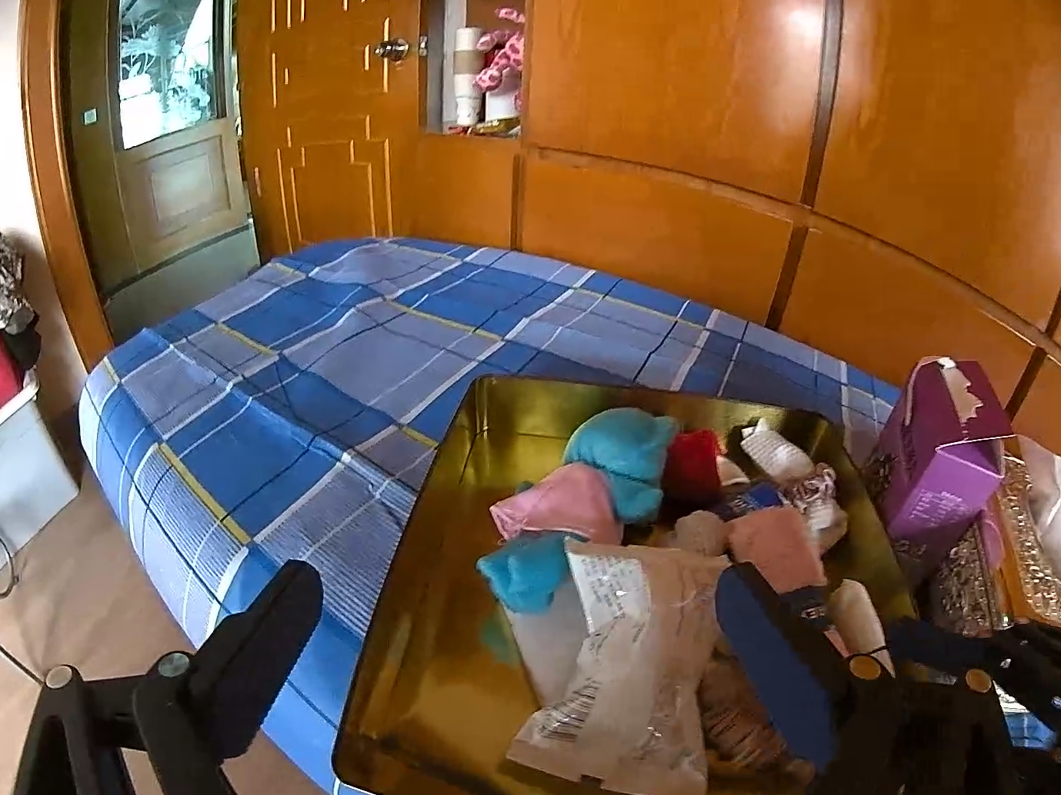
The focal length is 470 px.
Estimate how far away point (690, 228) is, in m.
0.533
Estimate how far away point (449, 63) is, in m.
0.983
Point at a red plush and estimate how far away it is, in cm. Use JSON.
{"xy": [690, 472], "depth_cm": 29.2}
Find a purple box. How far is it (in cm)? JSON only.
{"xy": [912, 462], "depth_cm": 21.5}
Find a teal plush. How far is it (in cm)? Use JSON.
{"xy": [626, 444], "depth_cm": 26.0}
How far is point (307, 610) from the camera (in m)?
0.092
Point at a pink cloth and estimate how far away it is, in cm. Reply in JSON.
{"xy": [570, 500], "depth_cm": 24.6}
